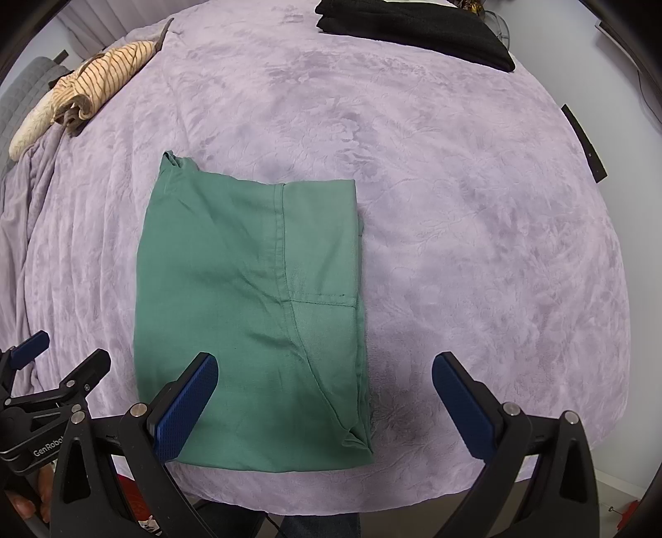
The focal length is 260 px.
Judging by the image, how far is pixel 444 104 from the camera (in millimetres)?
300

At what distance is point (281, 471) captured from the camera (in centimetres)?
17.6

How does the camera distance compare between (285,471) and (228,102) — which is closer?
(285,471)

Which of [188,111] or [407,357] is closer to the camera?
[407,357]

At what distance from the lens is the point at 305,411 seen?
19.4 cm

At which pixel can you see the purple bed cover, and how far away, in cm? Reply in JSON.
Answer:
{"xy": [475, 248], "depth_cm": 25.2}

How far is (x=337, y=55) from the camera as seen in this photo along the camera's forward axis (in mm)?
327

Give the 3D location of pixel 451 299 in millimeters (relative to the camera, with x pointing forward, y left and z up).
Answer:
(241, -129, -26)

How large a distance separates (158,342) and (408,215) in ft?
0.99

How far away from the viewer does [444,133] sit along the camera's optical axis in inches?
11.53

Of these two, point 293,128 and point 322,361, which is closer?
point 322,361

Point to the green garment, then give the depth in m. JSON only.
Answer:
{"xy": [248, 314], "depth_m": 0.213}

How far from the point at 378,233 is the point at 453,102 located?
10.78 inches

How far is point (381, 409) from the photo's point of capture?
21.6 centimetres

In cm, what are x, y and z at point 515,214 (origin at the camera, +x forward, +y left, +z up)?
(25.3, -24.0, 7.7)

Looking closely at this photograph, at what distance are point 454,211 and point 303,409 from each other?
0.26m

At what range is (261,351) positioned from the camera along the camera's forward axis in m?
0.21

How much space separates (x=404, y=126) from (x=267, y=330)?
308 mm

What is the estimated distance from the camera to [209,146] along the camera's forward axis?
30.2 centimetres
